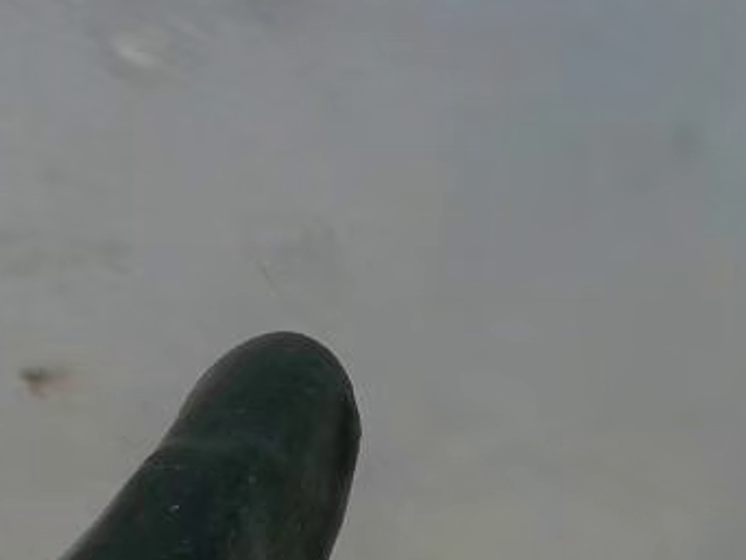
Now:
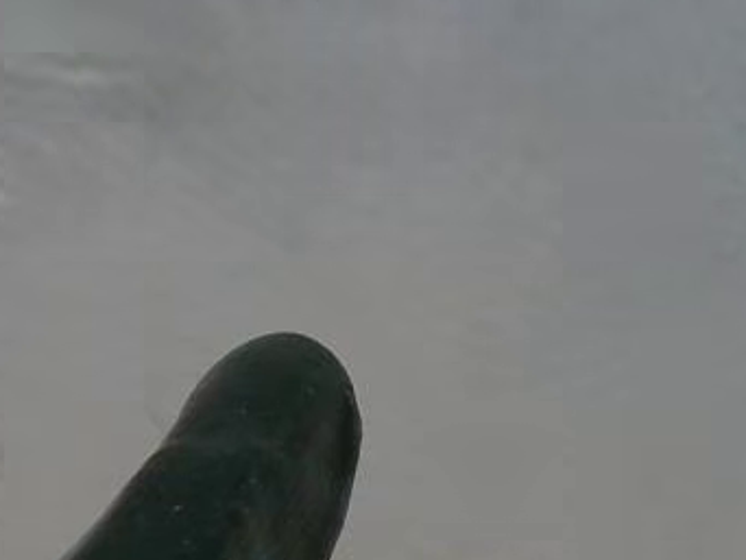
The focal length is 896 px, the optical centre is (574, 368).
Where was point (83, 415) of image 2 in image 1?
[208, 232]
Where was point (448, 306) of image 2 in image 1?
[457, 179]
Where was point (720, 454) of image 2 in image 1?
[643, 320]
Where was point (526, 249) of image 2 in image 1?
[512, 143]
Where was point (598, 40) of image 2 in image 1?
[565, 4]
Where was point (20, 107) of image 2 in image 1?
[207, 14]
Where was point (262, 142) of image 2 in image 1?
[349, 51]
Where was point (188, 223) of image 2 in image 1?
[296, 101]
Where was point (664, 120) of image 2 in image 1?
[606, 62]
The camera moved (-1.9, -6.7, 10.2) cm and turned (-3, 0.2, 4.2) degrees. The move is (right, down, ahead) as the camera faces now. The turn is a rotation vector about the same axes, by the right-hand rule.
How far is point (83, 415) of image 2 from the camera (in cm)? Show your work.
Same point in image 1: (208, 232)
Lens distortion: small
With the camera's turn undone = (208, 232) rotated by (3, -0.2, -4.2) degrees = (190, 211)
Parallax in y = 211 - 415 = -204 px
Pixels from centre = 211 - 368 = -157 px
Depth = (focal length × move down - pixels from centre × move ahead) / parallax = (896 × (-6.7) - (-157) × 10.2) / (-204) = (-6003.2 - (-1601.4)) / (-204) = -4401.8 / (-204) = 21.6 cm
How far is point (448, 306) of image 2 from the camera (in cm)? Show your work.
Same point in image 1: (457, 179)
Lens distortion: small
With the camera's turn undone = (457, 179) rotated by (3, -0.2, -4.2) degrees = (437, 139)
Parallax in y = 139 - 306 = -167 px
Pixels from centre = 139 - 368 = -229 px
Depth = (focal length × move down - pixels from centre × move ahead) / parallax = (896 × (-6.7) - (-229) × 10.2) / (-167) = (-6003.2 - (-2335.8)) / (-167) = -3667.4 / (-167) = 22.0 cm
